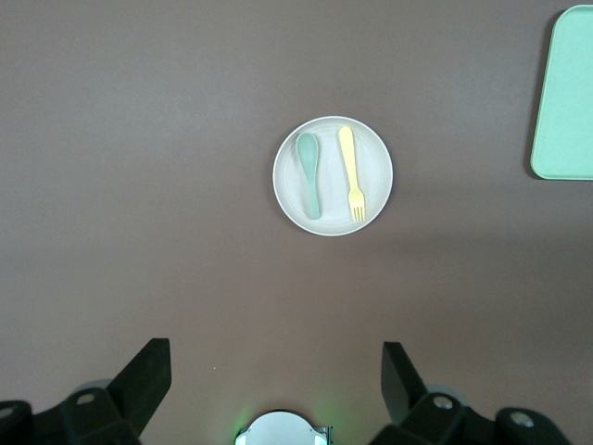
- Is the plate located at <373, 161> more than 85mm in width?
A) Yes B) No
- A) Yes
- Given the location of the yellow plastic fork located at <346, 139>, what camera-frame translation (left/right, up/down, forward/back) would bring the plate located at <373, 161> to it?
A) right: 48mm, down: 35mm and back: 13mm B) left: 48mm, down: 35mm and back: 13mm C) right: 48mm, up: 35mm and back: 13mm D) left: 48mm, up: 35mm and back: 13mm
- D) left: 48mm, up: 35mm and back: 13mm
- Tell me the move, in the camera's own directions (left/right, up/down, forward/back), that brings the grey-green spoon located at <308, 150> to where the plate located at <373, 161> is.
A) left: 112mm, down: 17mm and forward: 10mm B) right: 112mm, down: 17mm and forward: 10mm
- B) right: 112mm, down: 17mm and forward: 10mm
